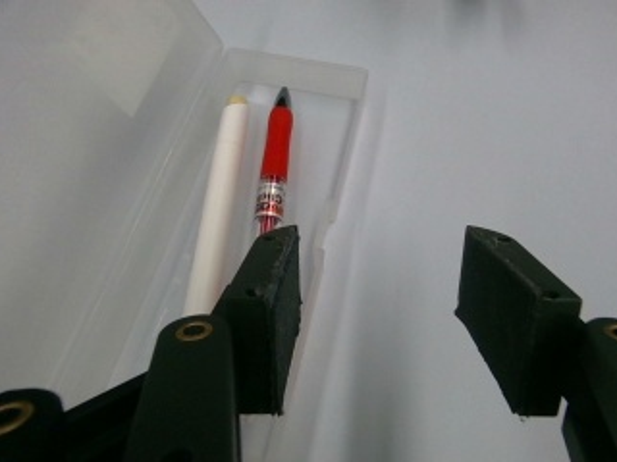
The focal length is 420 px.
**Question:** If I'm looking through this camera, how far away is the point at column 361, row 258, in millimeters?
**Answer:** 176 mm

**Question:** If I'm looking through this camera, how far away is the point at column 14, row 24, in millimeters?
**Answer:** 132 mm

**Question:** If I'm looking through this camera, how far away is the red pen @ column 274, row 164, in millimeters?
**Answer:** 187 mm

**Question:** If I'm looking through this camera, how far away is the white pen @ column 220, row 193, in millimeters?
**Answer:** 190 mm

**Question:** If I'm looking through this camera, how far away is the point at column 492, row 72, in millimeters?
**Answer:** 217 mm

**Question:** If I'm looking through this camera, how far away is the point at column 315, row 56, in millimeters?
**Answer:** 230 mm

